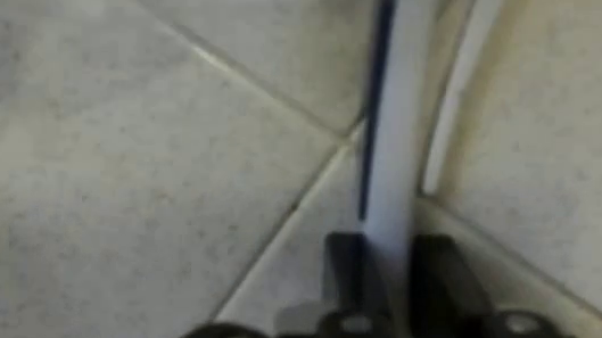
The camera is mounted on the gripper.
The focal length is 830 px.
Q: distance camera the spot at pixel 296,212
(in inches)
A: 7 in
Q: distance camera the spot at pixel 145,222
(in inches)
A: 7 in
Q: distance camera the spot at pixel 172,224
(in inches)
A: 7 in
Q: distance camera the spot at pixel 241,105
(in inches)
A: 7 in
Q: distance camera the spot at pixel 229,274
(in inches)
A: 7 in
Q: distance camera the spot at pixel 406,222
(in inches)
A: 7 in
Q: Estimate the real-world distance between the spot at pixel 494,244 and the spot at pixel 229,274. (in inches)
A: 2 in
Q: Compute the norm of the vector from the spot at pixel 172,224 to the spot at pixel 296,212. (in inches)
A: 1 in
